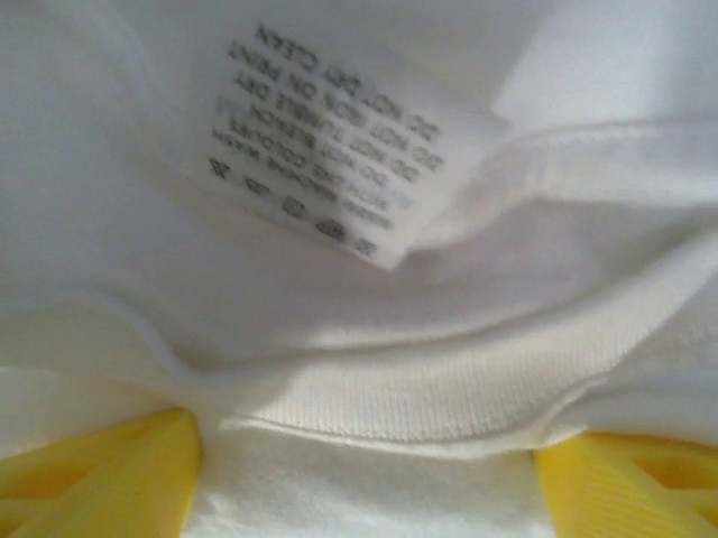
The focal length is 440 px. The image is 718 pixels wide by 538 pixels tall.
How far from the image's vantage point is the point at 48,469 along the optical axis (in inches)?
2.81

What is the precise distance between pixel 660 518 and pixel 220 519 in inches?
3.15

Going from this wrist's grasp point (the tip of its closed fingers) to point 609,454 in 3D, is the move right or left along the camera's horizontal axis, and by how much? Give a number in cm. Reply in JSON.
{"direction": "right", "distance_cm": 3.9}

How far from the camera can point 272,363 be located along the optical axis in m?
0.088

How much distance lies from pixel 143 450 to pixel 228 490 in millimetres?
27

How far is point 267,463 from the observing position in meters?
0.095

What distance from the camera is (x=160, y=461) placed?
0.080m

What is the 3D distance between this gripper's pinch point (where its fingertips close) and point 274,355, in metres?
0.026

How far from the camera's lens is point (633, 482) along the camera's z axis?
0.206ft

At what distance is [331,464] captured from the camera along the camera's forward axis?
0.310 ft

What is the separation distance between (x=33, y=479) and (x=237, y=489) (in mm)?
38

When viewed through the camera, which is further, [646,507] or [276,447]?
[276,447]

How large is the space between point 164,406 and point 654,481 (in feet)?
0.283

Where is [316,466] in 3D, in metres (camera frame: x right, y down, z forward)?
(-0.009, 0.043, 0.094)

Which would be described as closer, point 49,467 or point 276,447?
point 49,467

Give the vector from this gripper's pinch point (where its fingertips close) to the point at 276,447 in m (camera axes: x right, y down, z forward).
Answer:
(-0.019, 0.004, 0.001)

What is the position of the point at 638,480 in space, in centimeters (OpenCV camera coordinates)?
(4.0, 3.1, 6.3)

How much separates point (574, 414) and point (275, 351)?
2.28 inches

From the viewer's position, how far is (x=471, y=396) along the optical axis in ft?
0.280

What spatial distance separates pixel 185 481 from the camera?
90mm

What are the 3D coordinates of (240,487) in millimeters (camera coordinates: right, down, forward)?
(-26, 47, 94)

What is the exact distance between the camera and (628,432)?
77mm
